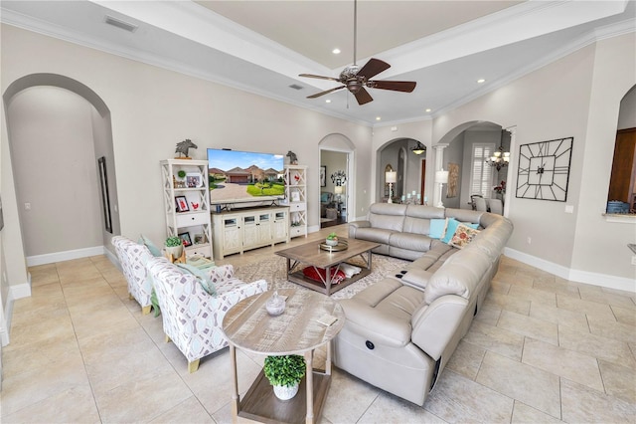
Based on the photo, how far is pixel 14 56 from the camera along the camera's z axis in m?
3.15

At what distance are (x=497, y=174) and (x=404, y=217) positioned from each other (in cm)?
618

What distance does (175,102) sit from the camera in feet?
14.5

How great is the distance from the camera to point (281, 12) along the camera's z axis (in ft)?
11.5

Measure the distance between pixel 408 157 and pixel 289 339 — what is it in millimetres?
10277

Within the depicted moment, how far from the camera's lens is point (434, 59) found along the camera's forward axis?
4.27m

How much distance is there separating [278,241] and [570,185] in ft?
17.0

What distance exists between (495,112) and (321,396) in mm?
6020

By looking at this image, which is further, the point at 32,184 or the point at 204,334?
the point at 32,184

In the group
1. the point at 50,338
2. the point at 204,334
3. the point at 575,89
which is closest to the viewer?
the point at 204,334

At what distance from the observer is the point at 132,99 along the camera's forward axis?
3.99 metres

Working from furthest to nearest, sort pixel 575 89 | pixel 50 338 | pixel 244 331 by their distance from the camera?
pixel 575 89 → pixel 50 338 → pixel 244 331

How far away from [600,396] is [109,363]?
3.78 metres

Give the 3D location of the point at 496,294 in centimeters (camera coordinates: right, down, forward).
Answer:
(237, 109, 349)

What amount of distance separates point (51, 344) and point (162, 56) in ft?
13.2

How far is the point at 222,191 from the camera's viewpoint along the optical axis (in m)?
5.12

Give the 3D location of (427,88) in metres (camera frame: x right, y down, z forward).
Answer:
(2.24, -2.52, 5.37)

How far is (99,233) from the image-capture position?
5188 millimetres

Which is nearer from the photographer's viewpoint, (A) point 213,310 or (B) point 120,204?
(A) point 213,310

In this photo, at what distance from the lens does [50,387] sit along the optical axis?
1.95 m

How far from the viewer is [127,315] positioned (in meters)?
2.96

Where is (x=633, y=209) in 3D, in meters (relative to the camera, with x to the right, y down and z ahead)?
(5.13, -0.04, 4.28)
